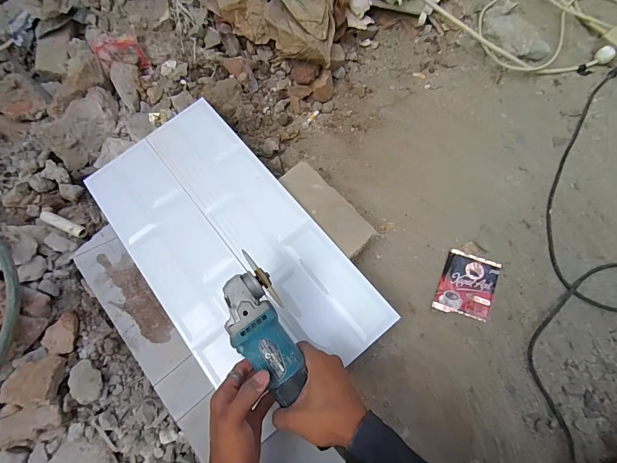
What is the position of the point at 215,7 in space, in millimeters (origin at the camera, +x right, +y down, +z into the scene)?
(-196, -472, 688)

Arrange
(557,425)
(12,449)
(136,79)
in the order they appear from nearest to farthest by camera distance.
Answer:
(557,425) < (12,449) < (136,79)

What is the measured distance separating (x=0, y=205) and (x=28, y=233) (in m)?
0.109

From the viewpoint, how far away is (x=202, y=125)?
2.191 feet

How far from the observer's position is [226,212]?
610 millimetres

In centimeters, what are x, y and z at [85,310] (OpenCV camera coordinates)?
(-42.7, 15.1, 62.4)

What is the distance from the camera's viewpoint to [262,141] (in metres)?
0.737

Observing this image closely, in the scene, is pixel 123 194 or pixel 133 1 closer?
pixel 123 194

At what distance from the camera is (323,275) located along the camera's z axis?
551 millimetres

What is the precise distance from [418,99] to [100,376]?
2.700 feet

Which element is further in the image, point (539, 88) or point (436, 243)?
point (539, 88)

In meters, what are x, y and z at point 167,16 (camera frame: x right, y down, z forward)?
(-0.298, -0.455, 0.691)

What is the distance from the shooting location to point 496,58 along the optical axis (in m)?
0.701

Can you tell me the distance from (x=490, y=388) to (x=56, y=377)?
2.367ft

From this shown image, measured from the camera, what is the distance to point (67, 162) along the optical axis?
67.7cm

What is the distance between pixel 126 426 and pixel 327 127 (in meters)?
0.693

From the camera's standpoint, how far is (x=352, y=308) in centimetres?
53.5

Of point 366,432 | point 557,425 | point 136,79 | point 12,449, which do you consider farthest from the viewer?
point 136,79

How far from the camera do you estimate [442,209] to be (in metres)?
0.644

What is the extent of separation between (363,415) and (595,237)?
0.518 meters

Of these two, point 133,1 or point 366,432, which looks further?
point 133,1

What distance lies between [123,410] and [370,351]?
1.427 feet

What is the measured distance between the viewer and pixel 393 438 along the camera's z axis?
35.8 centimetres
